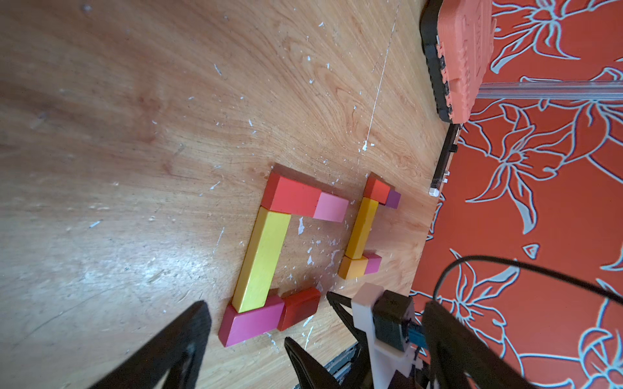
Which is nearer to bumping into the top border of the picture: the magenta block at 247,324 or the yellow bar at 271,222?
the yellow bar
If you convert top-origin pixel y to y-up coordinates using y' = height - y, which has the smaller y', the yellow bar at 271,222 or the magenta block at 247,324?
the magenta block
